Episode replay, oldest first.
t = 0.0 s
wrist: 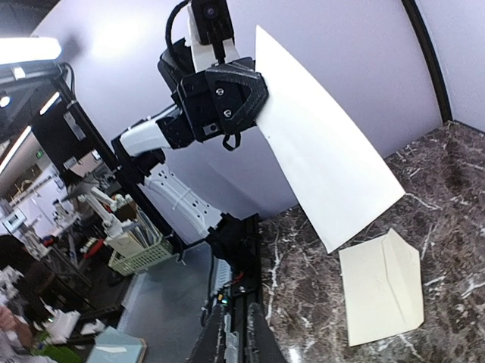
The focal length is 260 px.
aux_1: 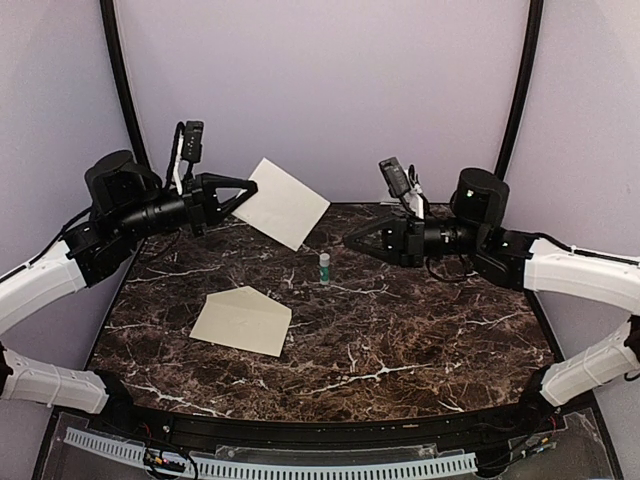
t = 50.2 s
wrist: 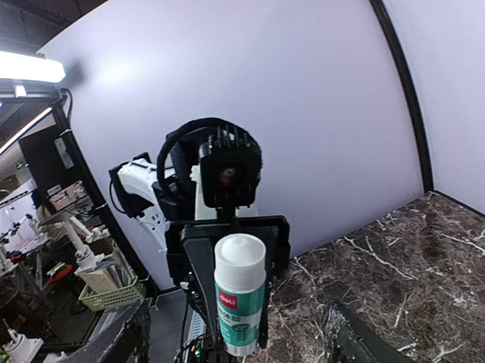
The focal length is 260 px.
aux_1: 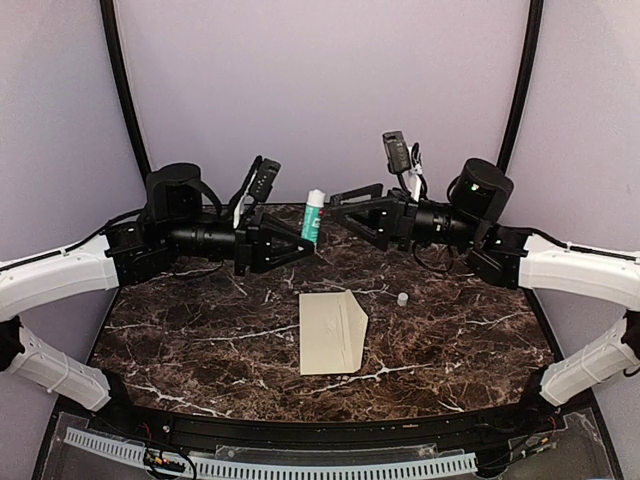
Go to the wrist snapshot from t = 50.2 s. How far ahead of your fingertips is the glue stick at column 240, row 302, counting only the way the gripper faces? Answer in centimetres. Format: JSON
{"answer_cm": 1.2}
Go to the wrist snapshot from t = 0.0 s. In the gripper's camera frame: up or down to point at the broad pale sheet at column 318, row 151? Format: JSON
{"answer": "up"}
